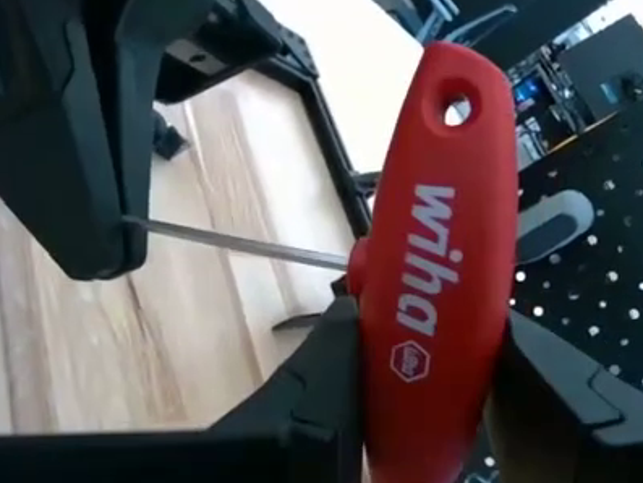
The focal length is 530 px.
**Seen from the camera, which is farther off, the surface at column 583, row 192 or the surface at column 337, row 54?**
the surface at column 337, row 54

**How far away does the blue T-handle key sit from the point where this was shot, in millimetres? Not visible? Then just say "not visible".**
not visible

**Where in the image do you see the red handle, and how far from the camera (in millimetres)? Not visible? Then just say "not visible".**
column 431, row 294, 82 mm

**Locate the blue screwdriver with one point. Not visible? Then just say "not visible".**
not visible

